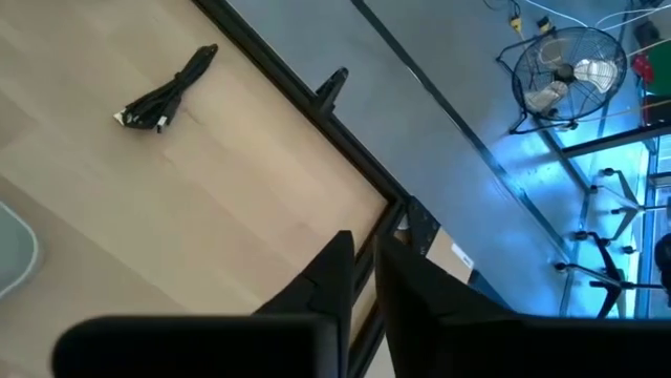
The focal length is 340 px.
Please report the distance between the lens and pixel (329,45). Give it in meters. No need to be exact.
1.6 m
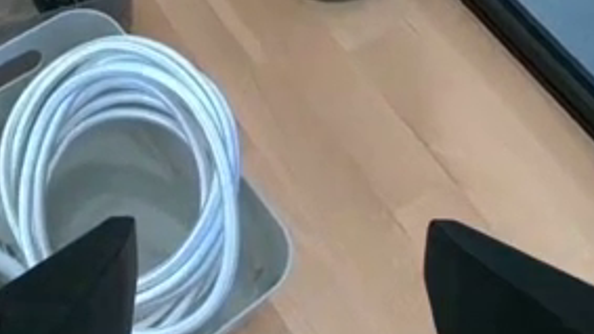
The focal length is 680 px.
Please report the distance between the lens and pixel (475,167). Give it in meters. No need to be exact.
0.5 m
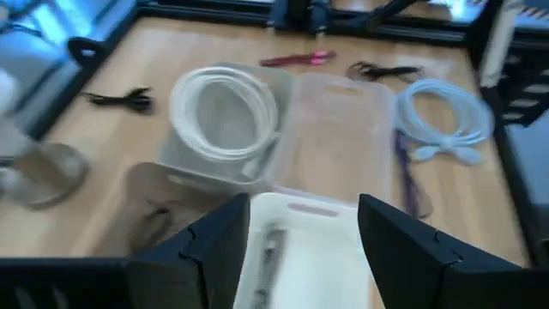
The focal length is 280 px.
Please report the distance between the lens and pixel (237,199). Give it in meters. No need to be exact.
0.1 m
